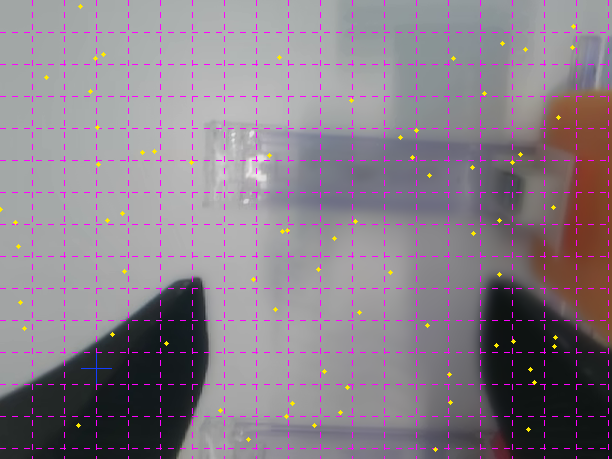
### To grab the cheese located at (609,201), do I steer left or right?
Right

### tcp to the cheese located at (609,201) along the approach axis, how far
2.3 in

